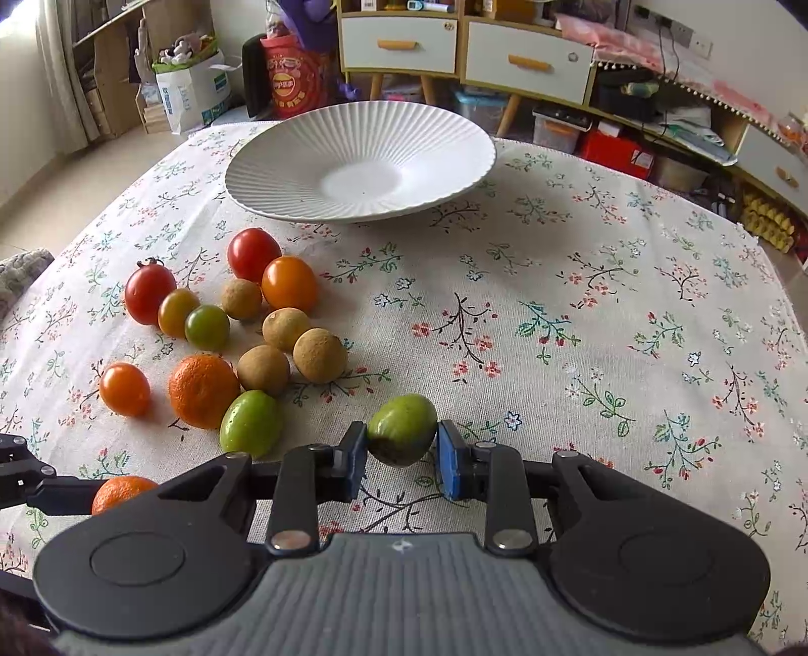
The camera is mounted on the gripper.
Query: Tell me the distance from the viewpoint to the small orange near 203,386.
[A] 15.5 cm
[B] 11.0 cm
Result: A
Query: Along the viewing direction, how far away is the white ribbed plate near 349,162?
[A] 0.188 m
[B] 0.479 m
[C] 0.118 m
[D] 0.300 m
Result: D
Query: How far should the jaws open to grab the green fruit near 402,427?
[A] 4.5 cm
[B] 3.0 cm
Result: B
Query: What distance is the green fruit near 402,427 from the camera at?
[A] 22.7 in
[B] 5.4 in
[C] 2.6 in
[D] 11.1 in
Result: B
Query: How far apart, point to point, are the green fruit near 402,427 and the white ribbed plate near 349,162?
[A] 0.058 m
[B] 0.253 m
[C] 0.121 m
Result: B
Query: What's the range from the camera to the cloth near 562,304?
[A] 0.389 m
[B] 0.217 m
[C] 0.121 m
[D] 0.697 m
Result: B
